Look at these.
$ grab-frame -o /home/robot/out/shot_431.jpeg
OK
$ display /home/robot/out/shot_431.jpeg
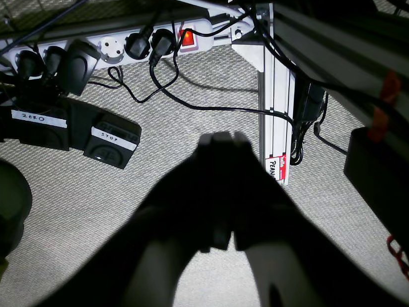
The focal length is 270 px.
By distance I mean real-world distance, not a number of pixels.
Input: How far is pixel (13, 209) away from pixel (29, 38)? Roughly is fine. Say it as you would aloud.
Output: fourteen inches
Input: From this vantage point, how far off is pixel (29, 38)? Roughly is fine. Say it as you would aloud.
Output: fifteen inches
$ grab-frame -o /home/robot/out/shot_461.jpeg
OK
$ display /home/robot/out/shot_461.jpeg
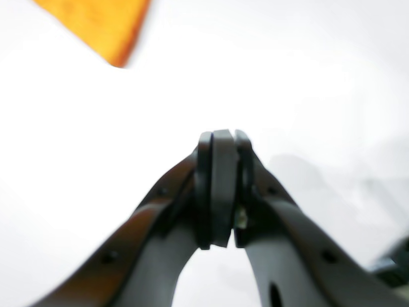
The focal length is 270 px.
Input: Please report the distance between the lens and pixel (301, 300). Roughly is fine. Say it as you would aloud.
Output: two inches
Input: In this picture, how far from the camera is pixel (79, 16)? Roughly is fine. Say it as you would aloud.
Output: eleven inches
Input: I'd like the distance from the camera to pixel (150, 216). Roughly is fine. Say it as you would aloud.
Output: three inches
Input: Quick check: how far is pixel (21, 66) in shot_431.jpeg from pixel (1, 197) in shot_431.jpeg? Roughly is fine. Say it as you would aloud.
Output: twelve inches
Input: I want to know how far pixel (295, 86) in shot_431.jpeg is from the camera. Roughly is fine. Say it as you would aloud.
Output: eighteen inches
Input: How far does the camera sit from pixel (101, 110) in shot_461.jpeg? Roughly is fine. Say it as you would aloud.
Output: eleven inches
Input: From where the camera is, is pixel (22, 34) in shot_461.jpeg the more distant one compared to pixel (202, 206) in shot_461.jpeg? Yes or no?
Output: yes
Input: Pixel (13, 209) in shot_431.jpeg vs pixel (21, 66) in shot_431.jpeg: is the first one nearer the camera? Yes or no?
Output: no
